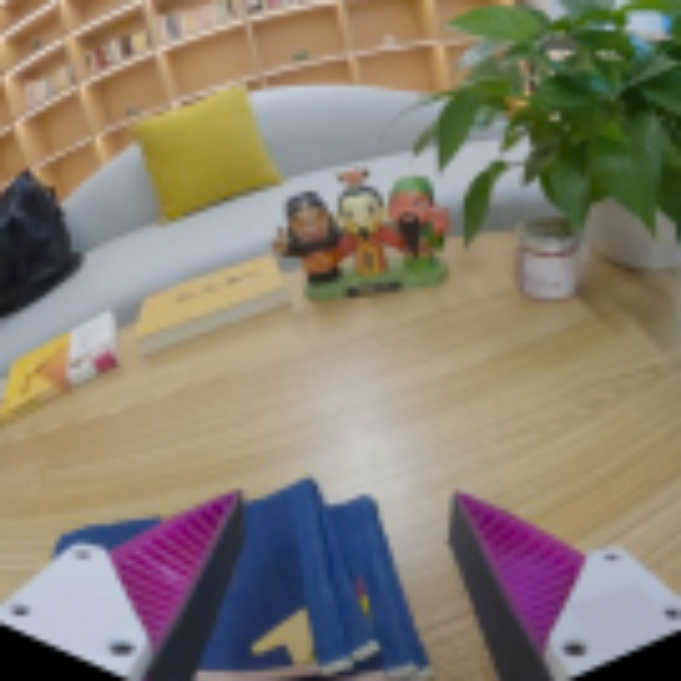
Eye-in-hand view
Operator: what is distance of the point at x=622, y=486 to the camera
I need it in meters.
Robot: 0.243
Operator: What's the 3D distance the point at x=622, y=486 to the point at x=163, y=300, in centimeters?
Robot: 57.8
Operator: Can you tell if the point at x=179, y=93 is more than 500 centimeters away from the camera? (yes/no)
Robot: No.
